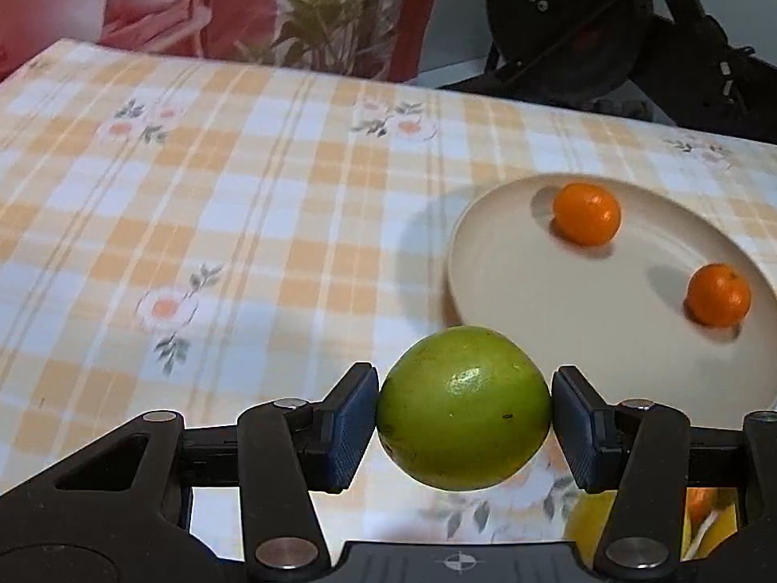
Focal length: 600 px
Operator: Ignore everything else; how wide is the green fruit? Tell me briefly.
Robot: I'd say 4.2 centimeters.
Operator: Estimate how far the checked tablecloth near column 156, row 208 lies from the beige plate near column 554, row 303 in the physical scene. Tell me briefly.
Robot: Roughly 23.2 centimeters.
Operator: For my depth test, please say which of the exercise bike and the beige plate is the farther object. Tell me briefly.
Robot: The exercise bike lies farther out.
